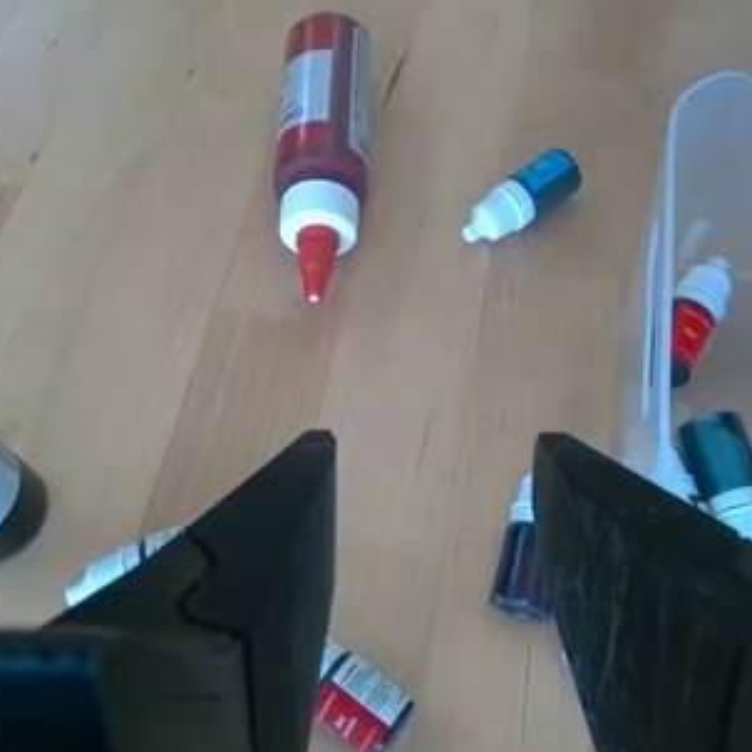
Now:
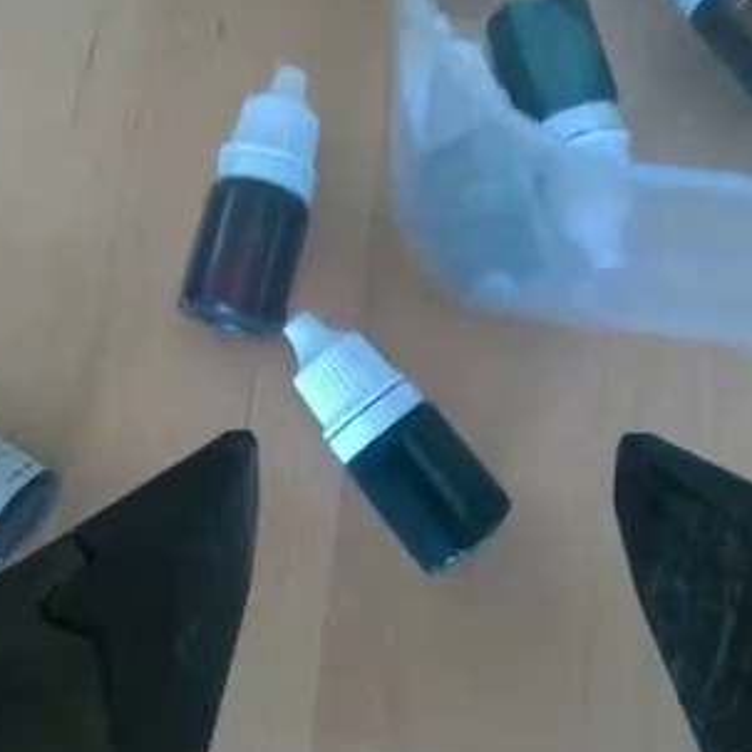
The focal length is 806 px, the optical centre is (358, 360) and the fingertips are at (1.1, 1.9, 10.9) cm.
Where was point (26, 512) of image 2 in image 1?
[403, 724]
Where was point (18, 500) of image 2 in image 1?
[401, 716]
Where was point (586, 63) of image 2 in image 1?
[742, 460]
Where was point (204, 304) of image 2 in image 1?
[509, 599]
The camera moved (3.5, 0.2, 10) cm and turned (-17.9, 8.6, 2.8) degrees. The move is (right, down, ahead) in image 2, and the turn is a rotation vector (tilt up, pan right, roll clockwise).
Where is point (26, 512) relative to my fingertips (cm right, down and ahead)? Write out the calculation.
In image 1: (403, 724)
Lens distortion: small
Corrected for the turn = (403, 724) rotated by (17.9, -8.6, -2.8) degrees = (293, 451)
Shift in x = 293 − 26 = 267 px
Pixels from centre = 293 − 358 = -65 px
Depth = (focal length × move right − pixels from centre × move ahead) ÷ shift = (806 × 3.5 − (-65) × 10) ÷ 267 = (2821 − (-650)) ÷ 267 = 3471 ÷ 267 = 13.0 cm
Right of the camera = (x − centre x) × depth ÷ focal length = (26 − 358) × 13.0 ÷ 806 = -5.4 cm
Down from the camera = (y − centre y) × depth ÷ focal length = (512 − 360) × 13.0 ÷ 806 = 2.5 cm
Offset = (right, down, depth) − fingertips = (-5.4, 2.5, 13.0) − (1.1, 1.9, 10.9) = (-6.5, 0.6, 2.1) cm
Would closing now pinch that exact spot? no
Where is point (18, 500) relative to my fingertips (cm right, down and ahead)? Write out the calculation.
In image 1: (401, 716)
Lens distortion: small
Corrected for the turn = (401, 716) rotated by (17.9, -8.6, -2.8) degrees = (290, 444)
Shift in x = 290 − 18 = 272 px
Pixels from centre = 290 − 358 = -68 px
Depth = (focal length × move right − pixels from centre × move ahead) ÷ shift = (806 × 3.5 − (-68) × 10) ÷ 272 = (2821 − (-680)) ÷ 272 = 3501 ÷ 272 = 12.9 cm
Right of the camera = (x − centre x) × depth ÷ focal length = (18 − 358) × 12.9 ÷ 806 = -5.4 cm
Down from the camera = (y − centre y) × depth ÷ focal length = (500 − 360) × 12.9 ÷ 806 = 2.2 cm
Offset = (right, down, depth) − fingertips = (-5.4, 2.2, 12.9) − (1.1, 1.9, 10.9) = (-6.5, 0.3, 2.0) cm
Would closing now pinch that exact spot? no
